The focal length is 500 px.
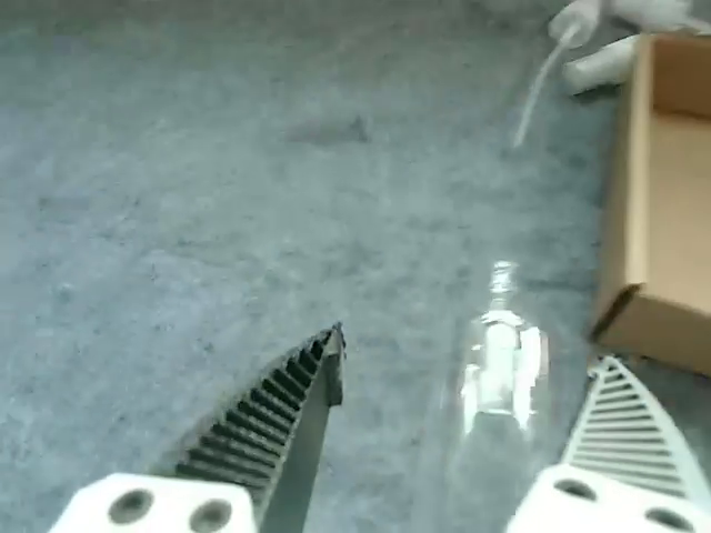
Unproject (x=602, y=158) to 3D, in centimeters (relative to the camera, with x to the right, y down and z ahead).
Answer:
(12.0, -5.2, 24.3)

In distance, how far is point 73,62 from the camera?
315 mm

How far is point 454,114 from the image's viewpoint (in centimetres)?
26.8

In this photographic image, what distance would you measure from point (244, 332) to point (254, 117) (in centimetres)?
13.2

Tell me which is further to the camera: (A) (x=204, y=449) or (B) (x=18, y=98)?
(B) (x=18, y=98)

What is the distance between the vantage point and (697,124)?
25.3 cm

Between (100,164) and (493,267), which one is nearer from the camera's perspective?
(493,267)

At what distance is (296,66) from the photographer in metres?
0.301

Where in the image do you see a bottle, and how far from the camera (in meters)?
(506,360), 0.187 meters

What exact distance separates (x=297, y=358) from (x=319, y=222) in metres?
0.122

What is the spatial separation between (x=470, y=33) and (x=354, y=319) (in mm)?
210

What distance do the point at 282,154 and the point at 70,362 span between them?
0.442 feet

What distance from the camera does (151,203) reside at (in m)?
0.243

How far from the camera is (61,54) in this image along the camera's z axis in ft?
1.054

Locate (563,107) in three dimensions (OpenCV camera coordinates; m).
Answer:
(0.111, -0.084, 0.266)

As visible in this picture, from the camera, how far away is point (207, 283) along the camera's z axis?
0.215 metres

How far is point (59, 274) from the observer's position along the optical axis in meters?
0.221
